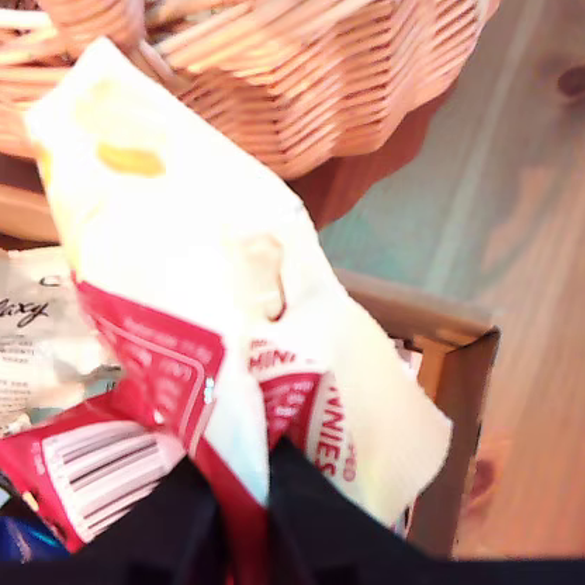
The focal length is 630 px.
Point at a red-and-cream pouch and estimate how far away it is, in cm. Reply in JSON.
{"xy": [221, 308], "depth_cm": 10.2}
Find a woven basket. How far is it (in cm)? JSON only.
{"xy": [303, 52], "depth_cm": 15.0}
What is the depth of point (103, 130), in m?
0.12
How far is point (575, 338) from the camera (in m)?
0.23
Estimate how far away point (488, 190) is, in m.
0.24
